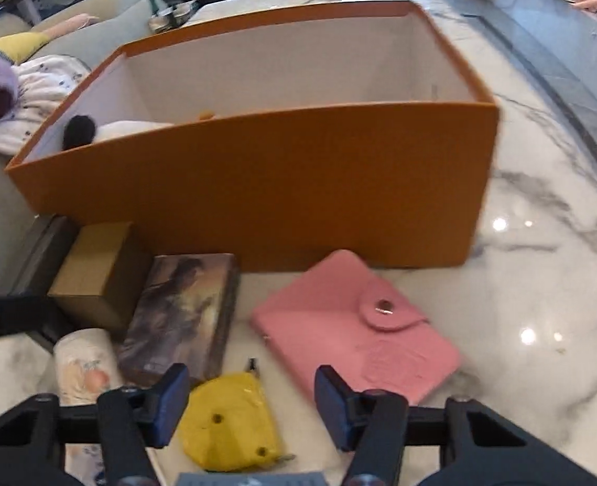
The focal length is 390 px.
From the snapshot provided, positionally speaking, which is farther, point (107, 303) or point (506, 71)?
point (506, 71)

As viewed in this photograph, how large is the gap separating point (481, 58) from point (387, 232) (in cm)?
40.4

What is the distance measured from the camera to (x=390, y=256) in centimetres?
24.5

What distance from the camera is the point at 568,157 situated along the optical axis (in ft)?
1.02

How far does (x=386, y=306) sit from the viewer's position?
0.699 ft

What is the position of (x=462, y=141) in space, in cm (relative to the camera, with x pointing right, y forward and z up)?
(8.1, 17.7, 5.1)

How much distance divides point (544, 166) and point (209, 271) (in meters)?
0.30

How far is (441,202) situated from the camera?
20.8 cm

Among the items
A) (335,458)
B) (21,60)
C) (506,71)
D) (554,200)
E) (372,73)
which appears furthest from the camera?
(21,60)

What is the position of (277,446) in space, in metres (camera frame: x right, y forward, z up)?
(-0.008, 0.172, -0.098)

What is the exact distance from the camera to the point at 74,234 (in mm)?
234

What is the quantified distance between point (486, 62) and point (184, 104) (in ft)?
1.31

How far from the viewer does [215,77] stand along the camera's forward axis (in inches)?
14.76

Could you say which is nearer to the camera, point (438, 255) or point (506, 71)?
point (438, 255)

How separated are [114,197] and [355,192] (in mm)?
142

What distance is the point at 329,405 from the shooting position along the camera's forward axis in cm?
10.5

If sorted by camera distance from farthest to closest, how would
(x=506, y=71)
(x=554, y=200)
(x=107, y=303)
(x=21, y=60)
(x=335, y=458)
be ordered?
1. (x=21, y=60)
2. (x=506, y=71)
3. (x=554, y=200)
4. (x=107, y=303)
5. (x=335, y=458)

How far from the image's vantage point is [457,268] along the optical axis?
0.25 meters

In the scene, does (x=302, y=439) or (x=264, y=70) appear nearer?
(x=302, y=439)

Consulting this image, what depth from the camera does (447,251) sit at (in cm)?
23.7

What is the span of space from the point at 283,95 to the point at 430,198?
239mm

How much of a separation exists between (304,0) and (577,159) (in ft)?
2.23

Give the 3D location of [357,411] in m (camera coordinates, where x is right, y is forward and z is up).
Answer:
(0.016, 0.092, -0.042)
